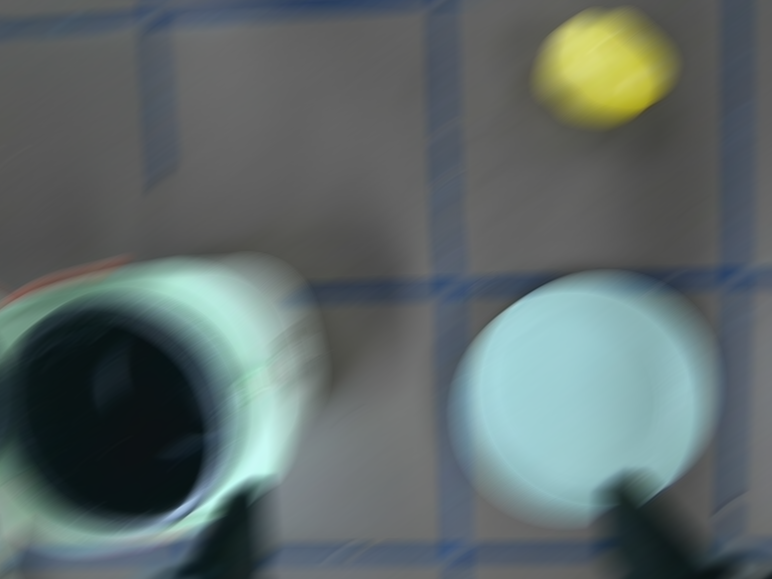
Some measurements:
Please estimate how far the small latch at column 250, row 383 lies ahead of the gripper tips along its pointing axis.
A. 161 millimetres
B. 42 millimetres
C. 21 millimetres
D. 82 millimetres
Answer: A
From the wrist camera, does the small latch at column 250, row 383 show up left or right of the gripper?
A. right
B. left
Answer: B
